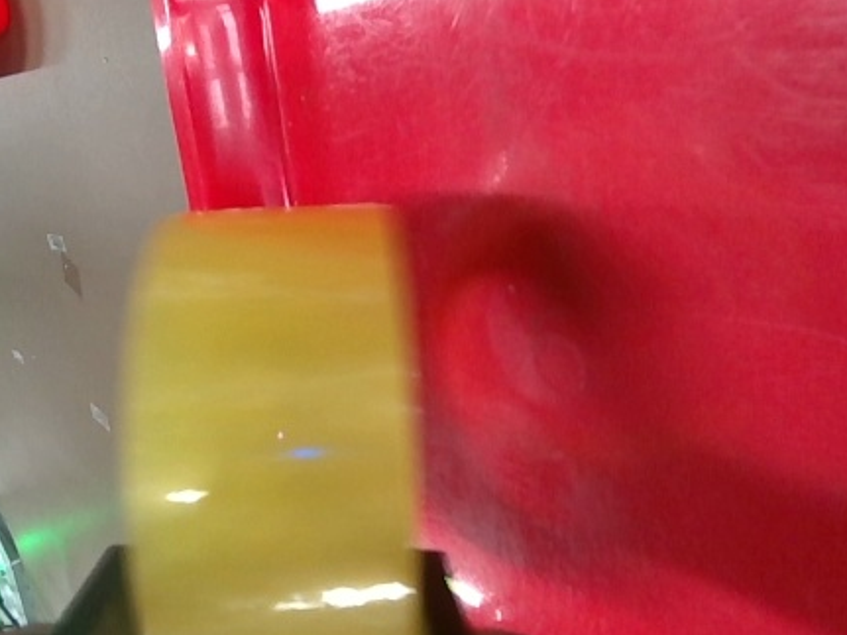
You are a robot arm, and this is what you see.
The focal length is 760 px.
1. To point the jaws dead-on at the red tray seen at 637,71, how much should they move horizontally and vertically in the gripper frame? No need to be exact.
73 mm right, 109 mm up
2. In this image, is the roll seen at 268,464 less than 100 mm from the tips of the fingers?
yes
